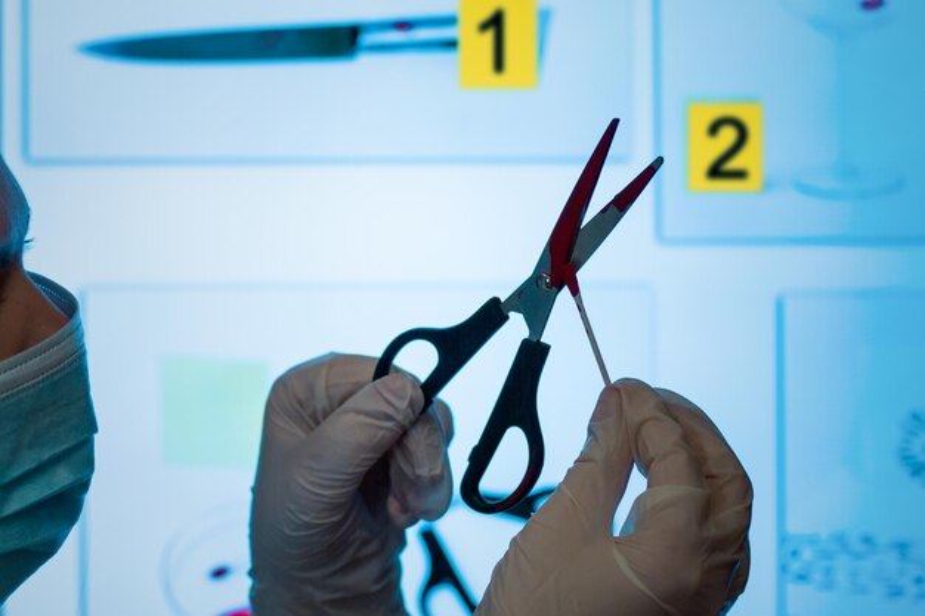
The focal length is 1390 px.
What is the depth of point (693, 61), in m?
0.713
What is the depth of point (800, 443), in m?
0.717
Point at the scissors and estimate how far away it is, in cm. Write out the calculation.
Pixel: (537, 318)
Edge pixels: (460, 492), (616, 120)
Size in pixels = √((616 − 460)² + (492 − 120)²) = 403 px
Real size ≈ 16.5 cm
Depth = focal length × real size ÷ size in pixels = 1390 × 16.5 ÷ 403 = 56.9 cm
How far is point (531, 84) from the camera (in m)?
0.707
